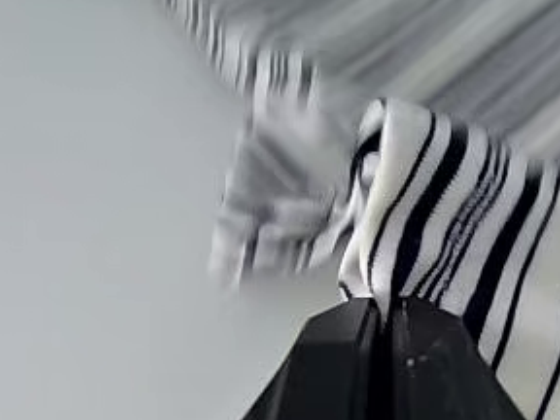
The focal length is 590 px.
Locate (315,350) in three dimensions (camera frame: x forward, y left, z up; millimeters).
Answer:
(74, -4, -18)

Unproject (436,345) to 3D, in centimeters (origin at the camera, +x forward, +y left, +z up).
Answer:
(7.2, -2.0, -1.7)

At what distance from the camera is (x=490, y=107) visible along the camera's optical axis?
6.84 inches

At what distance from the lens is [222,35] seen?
0.697ft

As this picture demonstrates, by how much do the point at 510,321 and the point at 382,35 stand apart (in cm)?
12.0

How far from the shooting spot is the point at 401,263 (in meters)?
0.107

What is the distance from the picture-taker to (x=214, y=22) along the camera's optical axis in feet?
0.711

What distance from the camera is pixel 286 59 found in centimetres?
19.5

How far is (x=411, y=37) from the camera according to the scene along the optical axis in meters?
0.197

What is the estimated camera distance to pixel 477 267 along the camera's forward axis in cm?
11.3

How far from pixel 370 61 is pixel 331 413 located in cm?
14.8

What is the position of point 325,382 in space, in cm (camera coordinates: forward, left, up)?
(6.8, -0.5, -2.0)

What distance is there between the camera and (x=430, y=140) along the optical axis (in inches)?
4.82

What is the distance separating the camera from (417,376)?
0.067 metres
